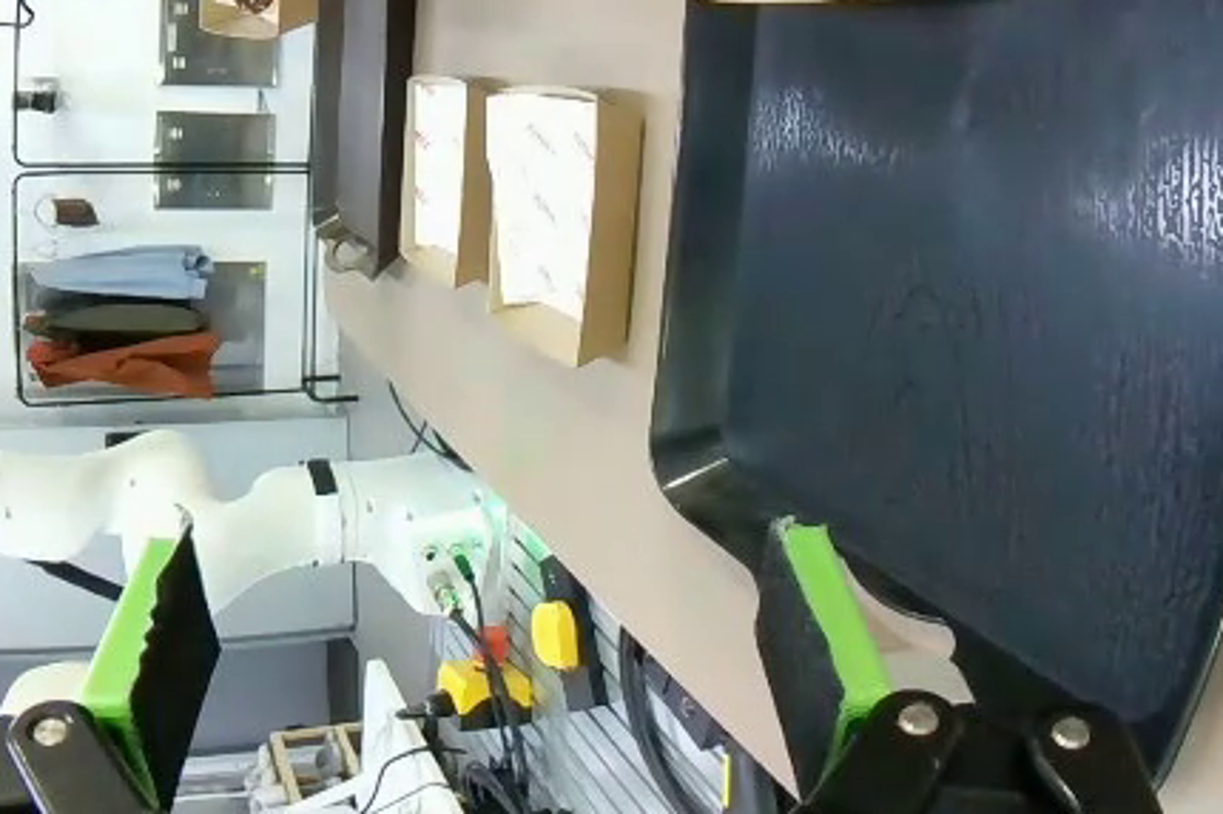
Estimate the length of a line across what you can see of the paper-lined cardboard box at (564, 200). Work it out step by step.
True span ≈ 15.1 cm
Endpoints: (564, 89), (564, 362)
Span in the image = 362 − 89 = 273 px
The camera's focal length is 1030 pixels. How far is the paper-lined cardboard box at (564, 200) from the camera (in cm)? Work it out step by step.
Depth = focal length × true span ÷ span in the image = 1030 × 15.1 ÷ 273 = 57.0 cm
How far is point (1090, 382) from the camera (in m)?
0.266
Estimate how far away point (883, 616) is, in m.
0.340
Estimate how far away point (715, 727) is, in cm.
68.9
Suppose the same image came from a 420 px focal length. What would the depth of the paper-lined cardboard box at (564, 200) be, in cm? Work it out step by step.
Depth = focal length × true span ÷ span in the image = 420 × 15.1 ÷ 273 = 23.2 cm
